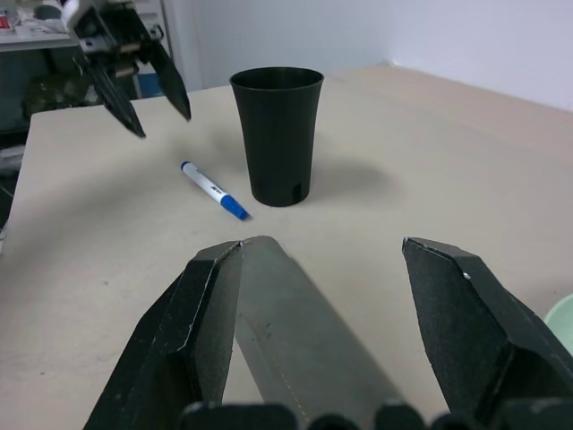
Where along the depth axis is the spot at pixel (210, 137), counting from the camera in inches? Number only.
18.8

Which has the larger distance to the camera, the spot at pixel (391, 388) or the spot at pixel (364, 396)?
spot at pixel (391, 388)

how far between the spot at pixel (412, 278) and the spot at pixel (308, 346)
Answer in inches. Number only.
3.9

